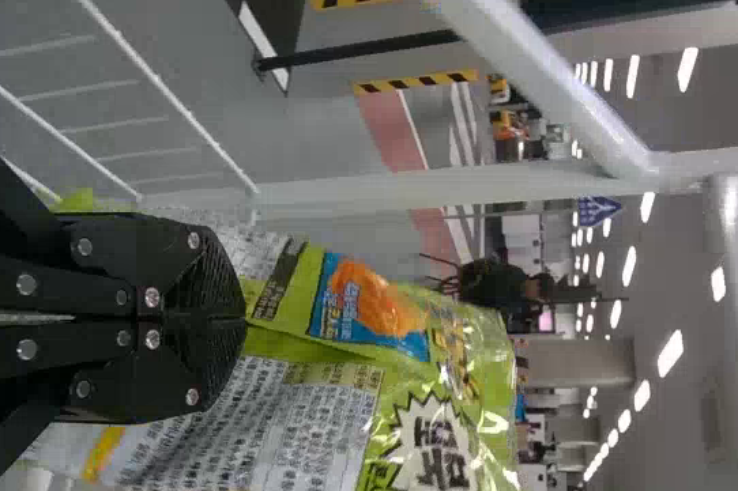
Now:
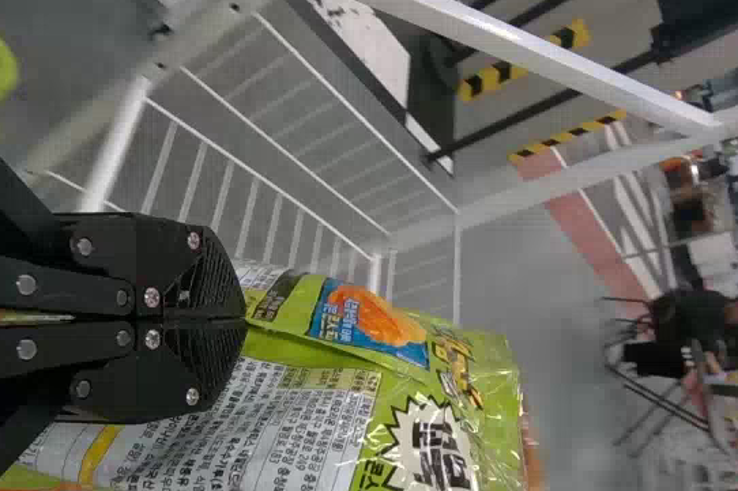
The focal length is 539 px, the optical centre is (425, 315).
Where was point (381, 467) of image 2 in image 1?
moved
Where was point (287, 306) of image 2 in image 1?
moved
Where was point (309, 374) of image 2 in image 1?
moved
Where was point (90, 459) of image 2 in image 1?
moved
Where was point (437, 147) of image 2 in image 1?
[274, 55]
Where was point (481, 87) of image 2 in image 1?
[336, 0]
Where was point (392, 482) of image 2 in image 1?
moved
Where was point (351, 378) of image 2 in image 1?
moved
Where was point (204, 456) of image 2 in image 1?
moved
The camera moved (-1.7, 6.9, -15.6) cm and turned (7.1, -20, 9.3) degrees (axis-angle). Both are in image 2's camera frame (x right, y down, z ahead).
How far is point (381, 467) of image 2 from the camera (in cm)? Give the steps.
Match in image 1: it moved, so can't triangulate
Depth by eye ≈ 15.5 cm
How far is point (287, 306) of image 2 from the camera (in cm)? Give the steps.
Match in image 1: it moved, so can't triangulate
Depth by eye ≈ 18.9 cm
